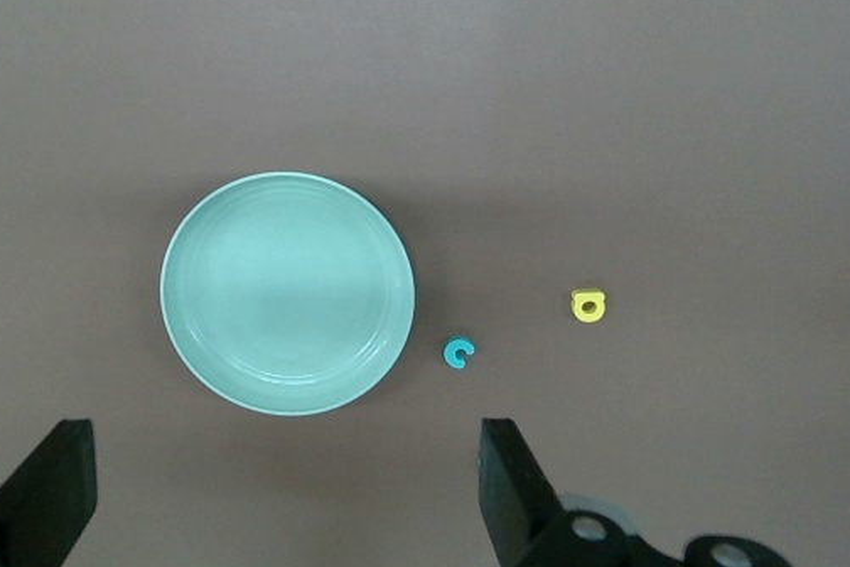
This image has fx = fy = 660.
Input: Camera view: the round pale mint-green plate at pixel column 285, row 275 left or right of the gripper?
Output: My answer: left.
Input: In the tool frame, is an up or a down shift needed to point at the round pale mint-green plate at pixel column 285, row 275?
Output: The gripper should go down.
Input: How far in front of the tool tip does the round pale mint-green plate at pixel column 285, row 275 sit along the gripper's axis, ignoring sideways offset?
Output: Something like 360 mm.
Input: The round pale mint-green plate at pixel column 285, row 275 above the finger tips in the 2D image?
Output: Yes.
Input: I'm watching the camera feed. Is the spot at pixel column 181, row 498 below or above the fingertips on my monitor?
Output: The spot at pixel column 181, row 498 appears below the fingertips in the photo.
